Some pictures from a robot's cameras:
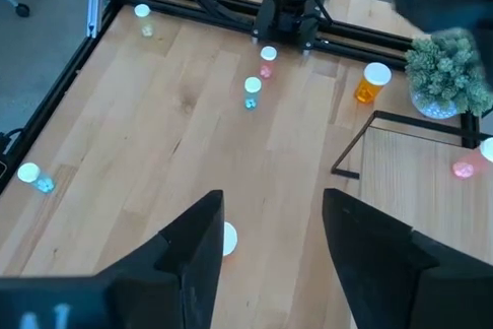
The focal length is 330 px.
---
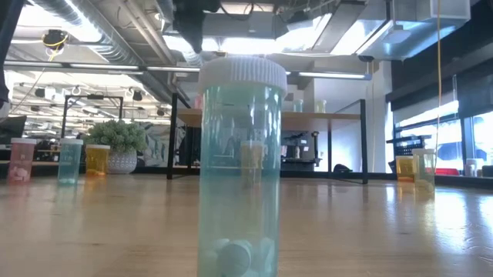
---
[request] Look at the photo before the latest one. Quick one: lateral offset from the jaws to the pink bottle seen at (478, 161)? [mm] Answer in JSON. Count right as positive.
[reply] {"right_mm": 250}
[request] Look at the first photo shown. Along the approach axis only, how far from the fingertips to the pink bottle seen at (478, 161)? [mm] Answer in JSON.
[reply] {"value_mm": 239}
